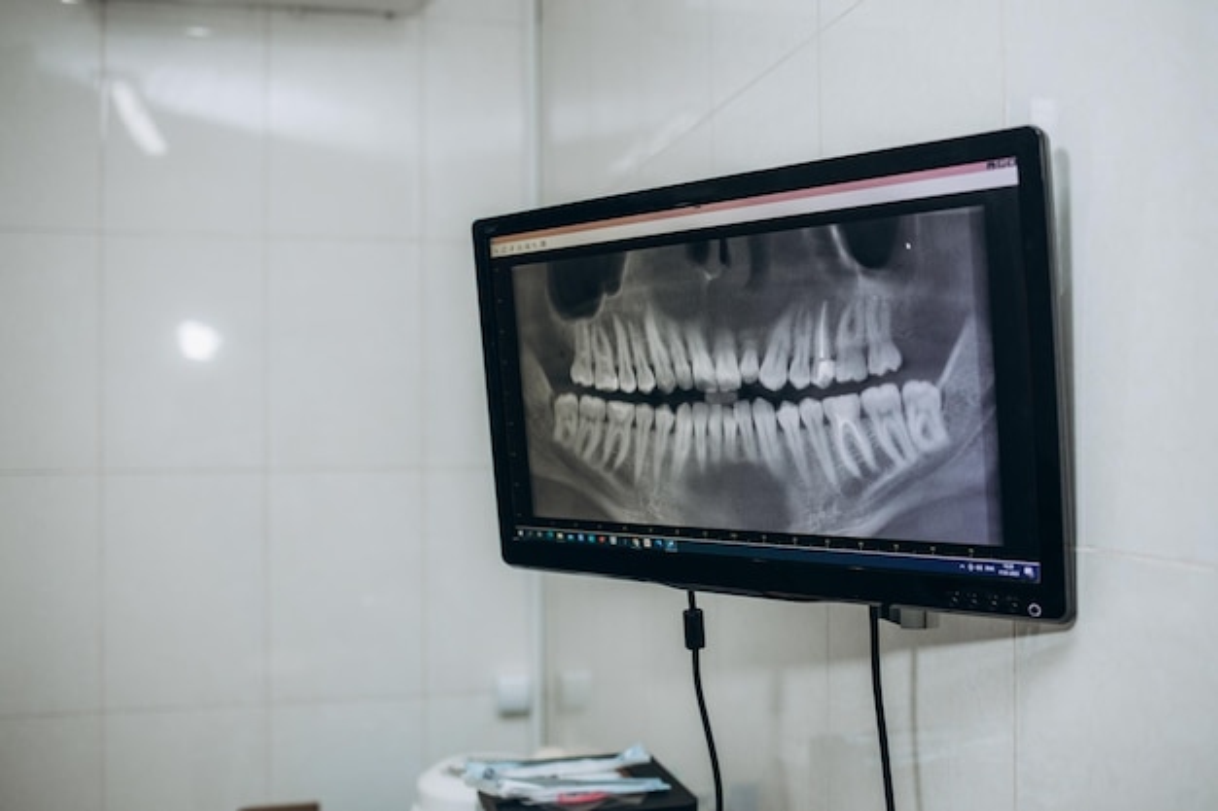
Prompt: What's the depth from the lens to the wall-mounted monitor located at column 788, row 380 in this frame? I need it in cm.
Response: Depth: 135.6 centimetres.

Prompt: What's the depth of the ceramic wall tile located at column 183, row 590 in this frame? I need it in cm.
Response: Depth: 237.9 centimetres.

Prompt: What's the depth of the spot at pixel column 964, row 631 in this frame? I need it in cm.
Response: Depth: 129.8 centimetres.

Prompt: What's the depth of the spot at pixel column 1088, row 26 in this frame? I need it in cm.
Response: Depth: 117.3 centimetres.

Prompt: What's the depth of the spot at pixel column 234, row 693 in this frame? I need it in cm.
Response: Depth: 239.6 centimetres.

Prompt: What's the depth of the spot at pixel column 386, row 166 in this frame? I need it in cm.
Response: Depth: 247.4 centimetres.

